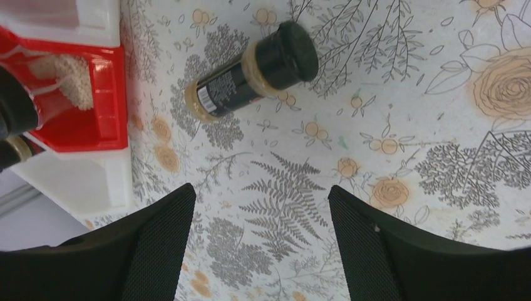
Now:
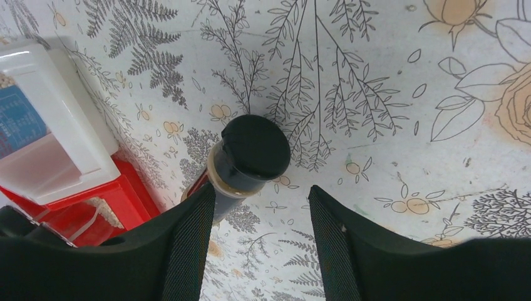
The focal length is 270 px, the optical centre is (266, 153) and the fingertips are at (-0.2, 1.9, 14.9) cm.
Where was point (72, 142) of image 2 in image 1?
out of view
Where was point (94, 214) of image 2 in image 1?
[59, 82]
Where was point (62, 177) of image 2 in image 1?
[55, 19]
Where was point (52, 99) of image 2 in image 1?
out of view
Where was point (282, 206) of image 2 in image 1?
[274, 126]
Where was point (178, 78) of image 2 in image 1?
out of view
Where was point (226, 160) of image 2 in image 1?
[271, 49]
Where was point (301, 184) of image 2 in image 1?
[304, 107]
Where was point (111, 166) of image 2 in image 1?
[115, 32]
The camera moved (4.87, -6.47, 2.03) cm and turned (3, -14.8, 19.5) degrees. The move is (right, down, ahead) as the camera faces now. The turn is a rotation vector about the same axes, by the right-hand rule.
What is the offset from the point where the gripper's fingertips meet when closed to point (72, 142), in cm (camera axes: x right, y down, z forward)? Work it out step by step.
Same point in image 1: out of view, so can't triangulate
Estimated depth ≈ 22.1 cm
Right of the camera ≈ -16.1 cm
Down from the camera ≈ -0.9 cm
From the fingertips = (right, down, depth) − fingertips = (-16.1, -0.9, 22.1) − (-0.2, 1.9, 14.9) = (-15.9, -2.8, 7.2) cm
Would closing now pinch that exact spot? no
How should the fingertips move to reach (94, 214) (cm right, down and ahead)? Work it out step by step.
Same point in image 1: (59, 82)
Lens distortion: small
With the camera's turn undone = (59, 82) rotated by (-3, 14.8, -19.5) degrees = (146, 157)
Shift in y = 157 − 214 = -57 px
Pixels from centre = 157 − 153 = 4 px
Depth = (focal length × move down − pixels from centre × move ahead) / shift = (270 × (-6.47) − 4 × 2.03) / (-57) = (-1746.9 − 8.12) / (-57) = -1755.02 / (-57) = 30.8 cm
Right of the camera ≈ -19.9 cm
Down from the camera ≈ 7.0 cm
From the fingertips = (right, down, depth) − fingertips = (-19.9, 7.0, 30.8) − (-0.2, 1.9, 14.9) = (-19.7, 5.1, 15.9) cm
Would closing now pinch that exact spot? no
